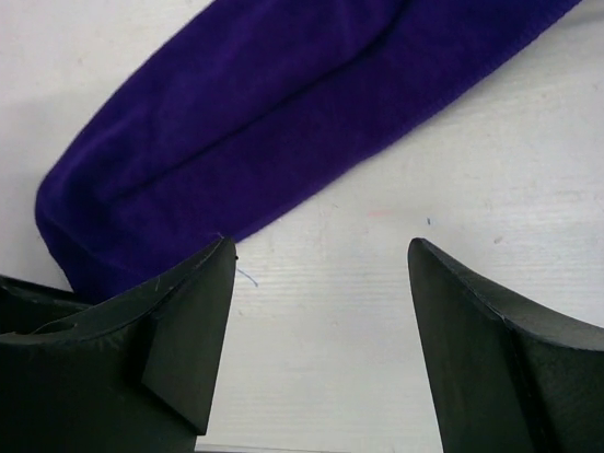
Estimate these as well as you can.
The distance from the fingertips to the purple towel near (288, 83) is 16.1 cm.
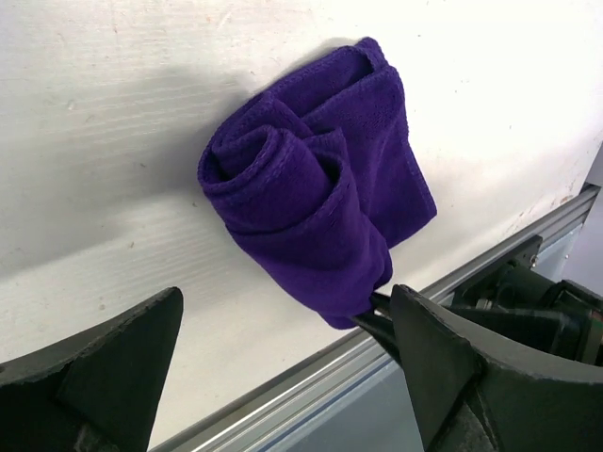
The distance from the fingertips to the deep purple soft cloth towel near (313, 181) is 4.6 cm.
